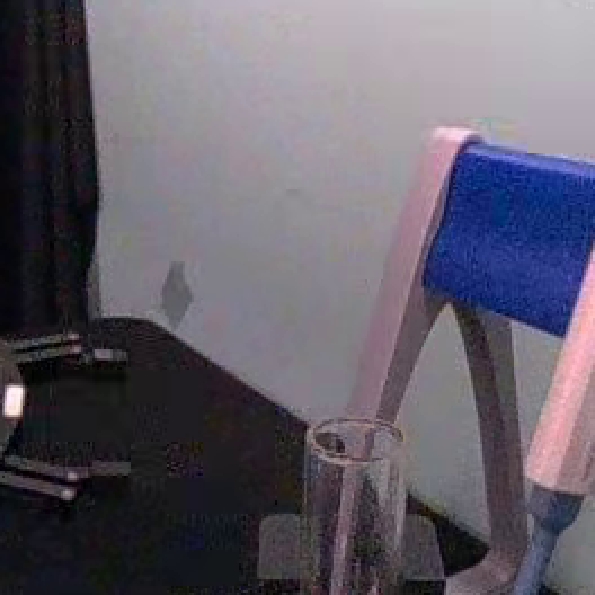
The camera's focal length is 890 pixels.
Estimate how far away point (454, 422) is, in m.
0.587
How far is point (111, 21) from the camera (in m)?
0.951
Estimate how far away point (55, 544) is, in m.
0.543
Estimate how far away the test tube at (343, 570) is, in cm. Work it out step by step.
True size: about 1.6 cm
Endpoints: (303, 570), (400, 570)
Size in the image = 400 - 303 = 97 px
Depth = focal length * true size / size in the image = 890 * 1.6 / 97 = 14.7 cm
